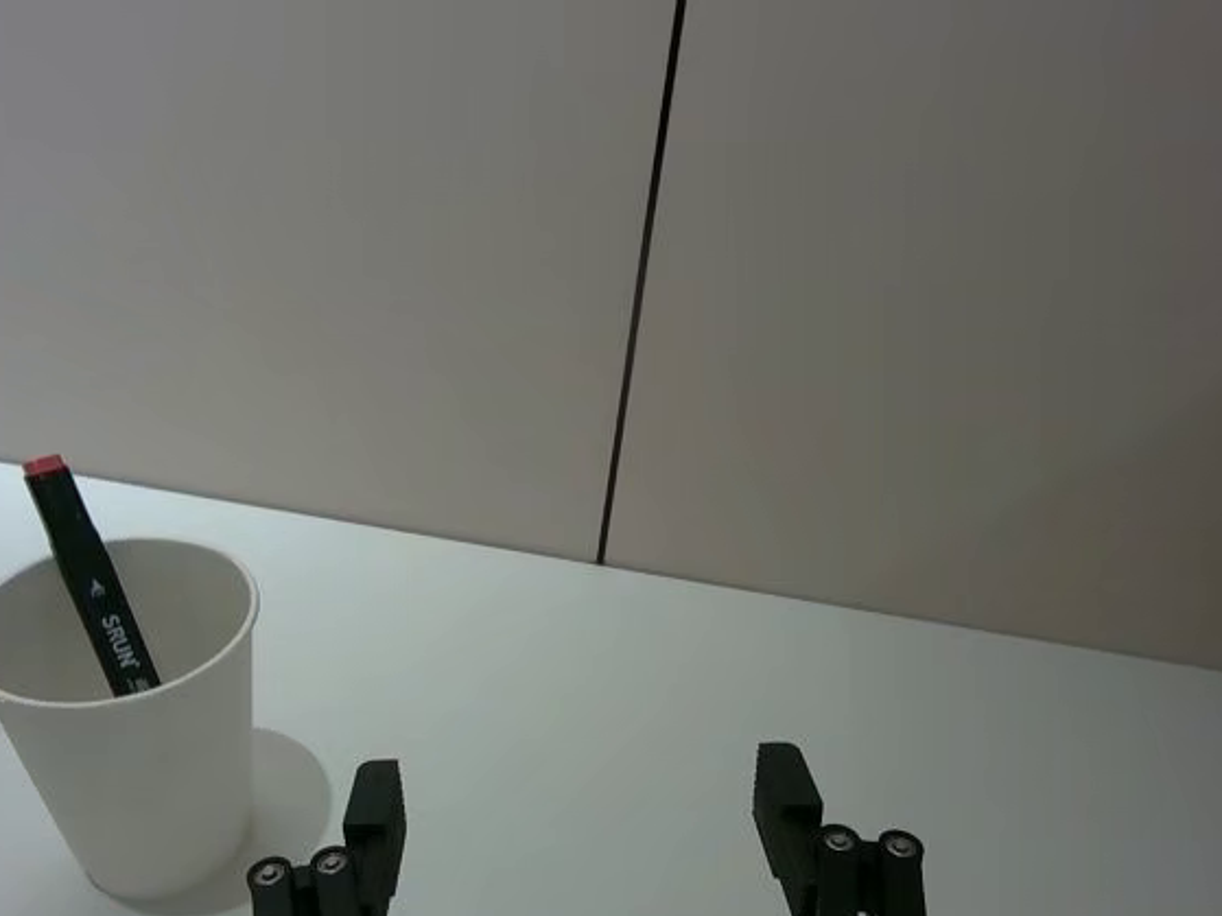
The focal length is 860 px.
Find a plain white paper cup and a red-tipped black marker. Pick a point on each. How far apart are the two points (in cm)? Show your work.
Plain white paper cup: at (143, 777), depth ≈ 27.0 cm
Red-tipped black marker: at (79, 556), depth ≈ 29.7 cm
Gap across the image ≈ 7.7 cm
Depth gap = 29.7 - 27.0 = 2.7 cm
Distance = sqrt(gap across the image^2 + depth gap^2) = sqrt(7.7^2 + 2.7^2) = 8.2 cm
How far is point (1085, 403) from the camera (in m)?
0.433
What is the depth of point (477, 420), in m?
0.494
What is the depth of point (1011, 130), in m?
0.374
